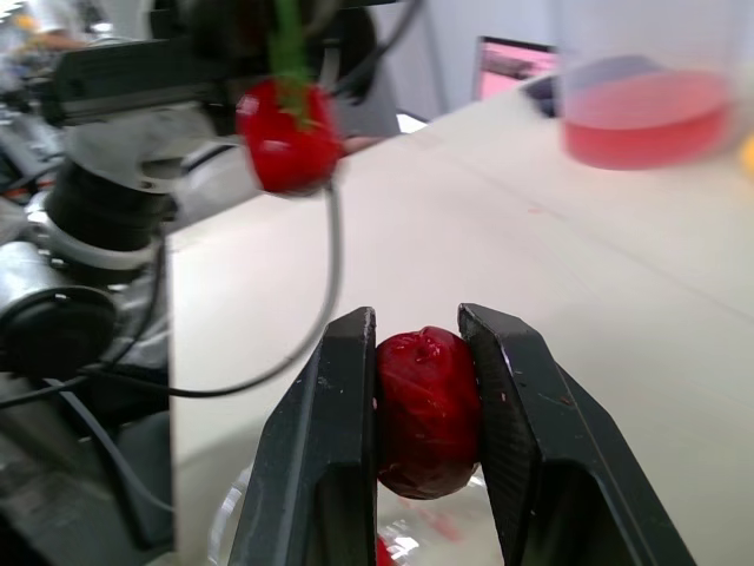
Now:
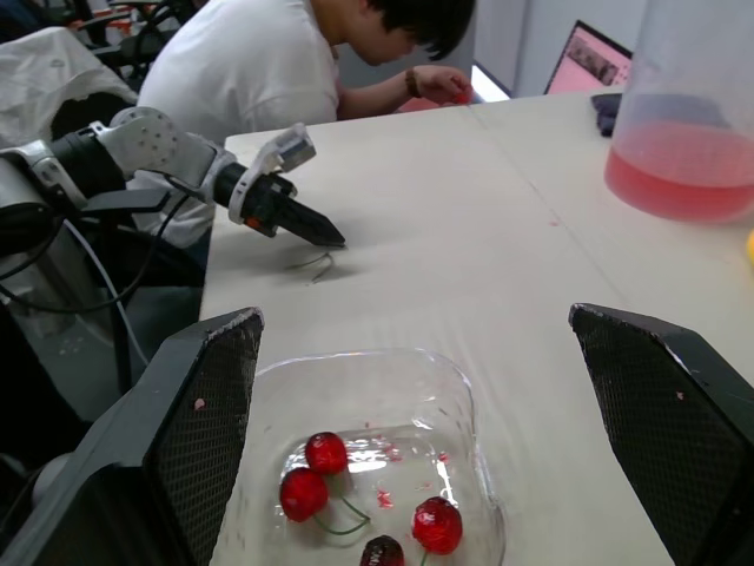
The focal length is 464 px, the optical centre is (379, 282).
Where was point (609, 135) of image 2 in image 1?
[554, 114]
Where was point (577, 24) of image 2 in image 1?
[485, 40]
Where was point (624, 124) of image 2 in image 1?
[572, 95]
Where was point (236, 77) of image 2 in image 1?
hidden
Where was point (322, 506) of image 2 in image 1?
out of view
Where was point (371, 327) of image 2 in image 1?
hidden
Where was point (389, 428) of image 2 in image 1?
hidden
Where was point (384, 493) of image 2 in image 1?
out of view
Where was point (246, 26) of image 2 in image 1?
hidden
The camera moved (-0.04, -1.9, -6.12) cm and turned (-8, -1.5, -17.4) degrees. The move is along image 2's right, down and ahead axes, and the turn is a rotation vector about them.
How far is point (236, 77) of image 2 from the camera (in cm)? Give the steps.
In image 1: hidden, so can't triangulate
Estimated depth ≈ 79.0 cm
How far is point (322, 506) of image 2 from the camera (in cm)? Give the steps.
In image 1: out of view, so can't triangulate
Estimated depth ≈ 29.2 cm
